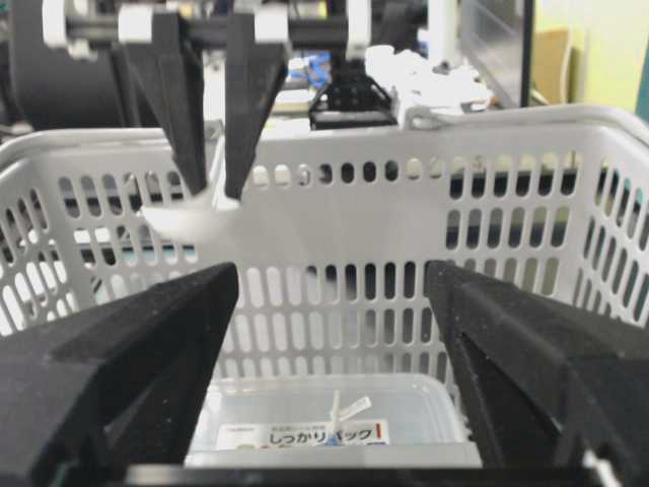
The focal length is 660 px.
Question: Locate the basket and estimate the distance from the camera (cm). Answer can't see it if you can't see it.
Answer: [426, 152], 35 cm

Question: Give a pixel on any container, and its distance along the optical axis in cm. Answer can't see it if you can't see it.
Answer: [330, 406], 38 cm

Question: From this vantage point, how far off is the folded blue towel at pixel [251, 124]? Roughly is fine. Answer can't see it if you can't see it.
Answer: can't see it

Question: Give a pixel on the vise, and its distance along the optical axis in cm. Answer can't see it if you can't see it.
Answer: can't see it

